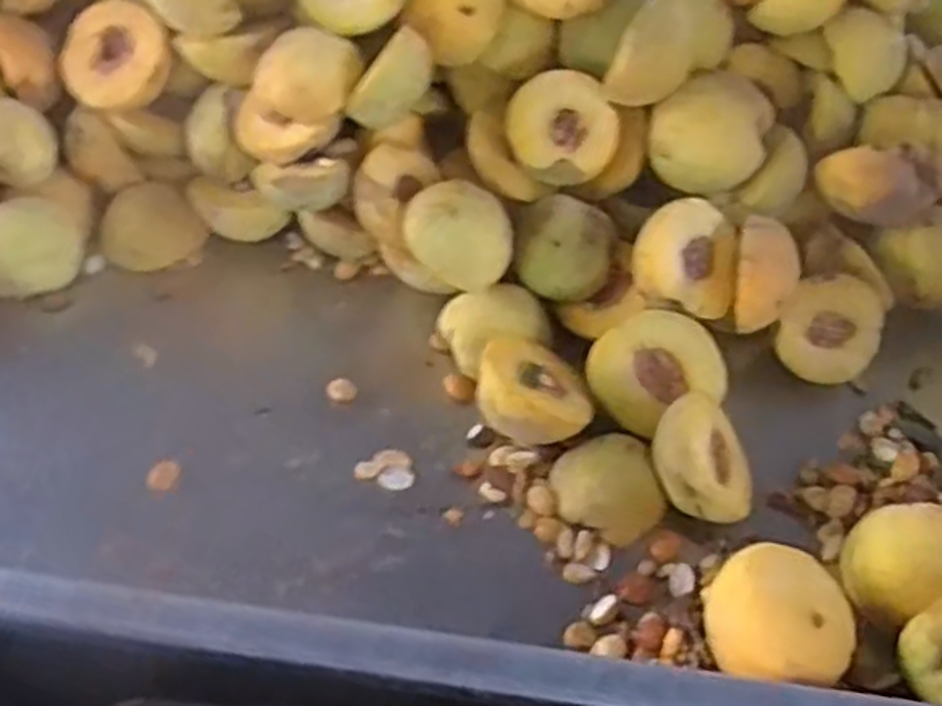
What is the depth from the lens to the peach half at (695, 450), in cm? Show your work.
Edge pixels: (678, 398), (734, 523)
True span parallel to the image plane ≈ 7.2 cm
Span in the image = √((734 − 678)² + (523 − 398)²) = 137 px
Focal length ≈ 940 px
Depth = focal length × true span / span in the image = 940 × 7.2 / 137 = 49.4 cm
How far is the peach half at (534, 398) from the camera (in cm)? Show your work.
Edge pixels: (476, 402), (592, 403)
True span parallel to the image plane ≈ 6.3 cm
Span in the image = √((592 − 476)² + (403 − 402)²) = 116 px
Depth = focal length × true span / span in the image = 940 × 6.3 / 116 = 51.1 cm
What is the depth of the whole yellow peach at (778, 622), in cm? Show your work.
Edge pixels: (702, 613), (854, 614)
True span parallel to the image plane ≈ 6.9 cm
Span in the image = √((854 − 702)² + (614 − 613)²) = 152 px
Depth = focal length × true span / span in the image = 940 × 6.9 / 152 = 42.7 cm
